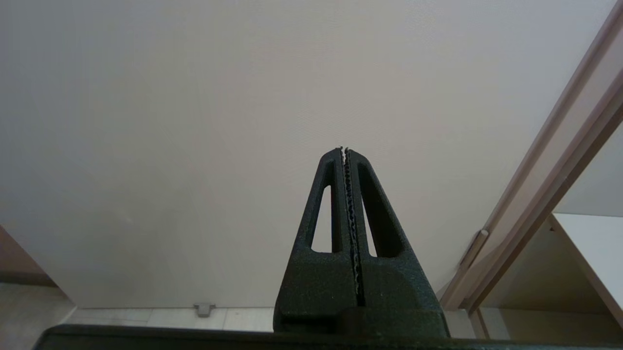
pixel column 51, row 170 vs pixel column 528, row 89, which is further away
Pixel column 51, row 170.
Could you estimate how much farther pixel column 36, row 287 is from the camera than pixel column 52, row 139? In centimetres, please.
37.0 centimeters.
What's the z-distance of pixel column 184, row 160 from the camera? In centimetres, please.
49.2 centimeters.
